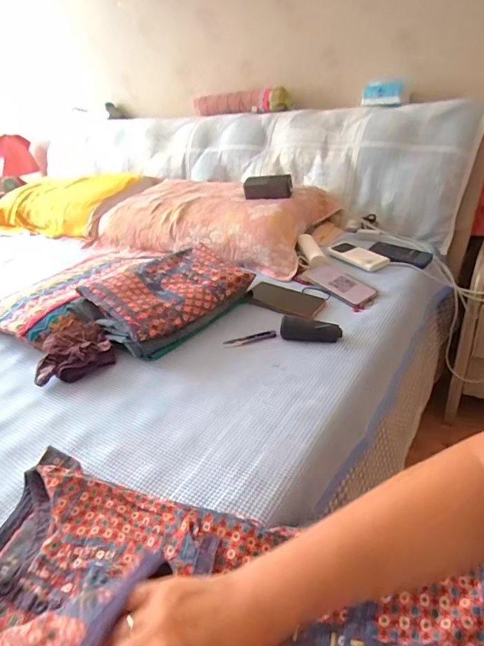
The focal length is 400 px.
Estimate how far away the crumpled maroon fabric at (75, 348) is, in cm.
74.3
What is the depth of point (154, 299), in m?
0.79
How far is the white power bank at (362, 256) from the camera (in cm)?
99.3
